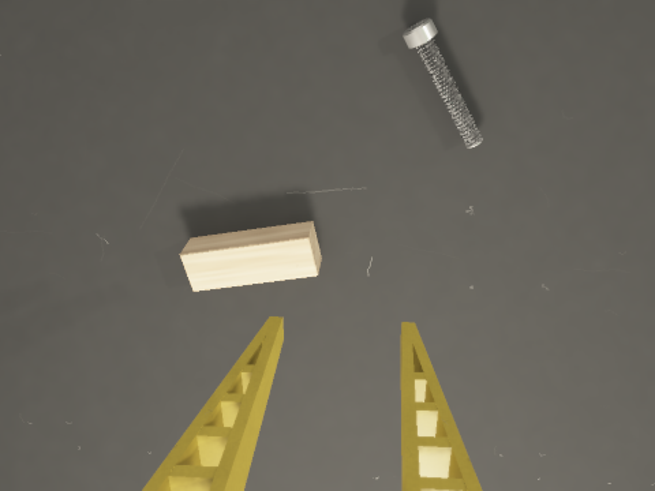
Question: What depth would a depth sensor at the camera report for the bolt seen at [442, 79]?
(1) 40.5 cm (2) 73.6 cm (3) 12.2 cm (4) 22.2 cm
Answer: (4) 22.2 cm

Question: What's the distance from my viewpoint to the block seen at [251, 257]?
(1) 26.1 cm (2) 114.3 cm (3) 54.6 cm
Answer: (1) 26.1 cm

Question: Is it the spot at pixel [378, 11] or the spot at pixel [367, 343] that's farther from the camera?
(1) the spot at pixel [378, 11] (2) the spot at pixel [367, 343]
Answer: (2) the spot at pixel [367, 343]

Question: Does the spot at pixel [575, 311] or the spot at pixel [123, 471] sit farther from the camera?
(1) the spot at pixel [575, 311] (2) the spot at pixel [123, 471]
Answer: (2) the spot at pixel [123, 471]

Question: Farther one, the spot at pixel [171, 304] or the spot at pixel [647, 195]?
(1) the spot at pixel [647, 195] (2) the spot at pixel [171, 304]
Answer: (2) the spot at pixel [171, 304]

Question: How far away from the viewer does the spot at pixel [335, 221] sit?
(1) 13.0 cm (2) 26.7 cm (3) 6.3 cm (4) 3.1 cm
Answer: (2) 26.7 cm

Question: Distance, the spot at pixel [171, 304] to the bolt seen at [442, 79]?
(1) 48.5 cm (2) 80.9 cm (3) 29.1 cm (4) 17.5 cm
Answer: (4) 17.5 cm

